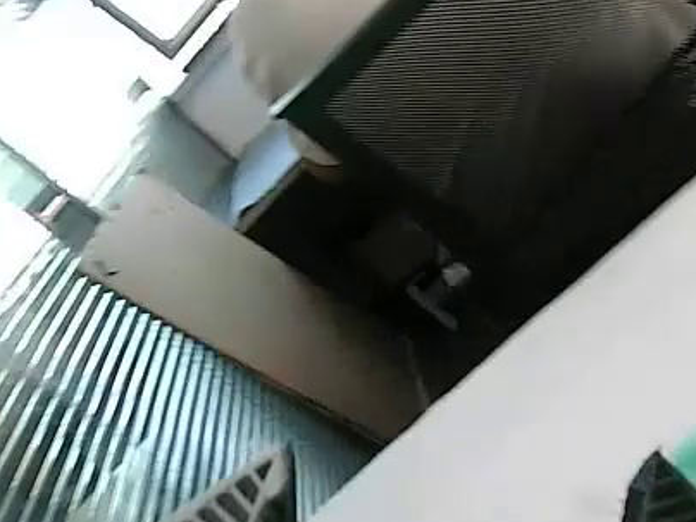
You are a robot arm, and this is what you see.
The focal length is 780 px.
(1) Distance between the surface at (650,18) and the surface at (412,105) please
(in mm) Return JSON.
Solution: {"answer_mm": 254}
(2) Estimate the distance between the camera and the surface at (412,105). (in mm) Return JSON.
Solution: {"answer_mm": 820}
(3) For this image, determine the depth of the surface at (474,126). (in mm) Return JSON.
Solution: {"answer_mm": 834}
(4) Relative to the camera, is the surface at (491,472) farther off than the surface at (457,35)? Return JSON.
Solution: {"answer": false}
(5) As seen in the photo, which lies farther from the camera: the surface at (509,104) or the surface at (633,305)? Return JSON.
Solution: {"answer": "surface at (509,104)"}
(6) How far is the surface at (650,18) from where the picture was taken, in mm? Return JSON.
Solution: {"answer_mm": 813}
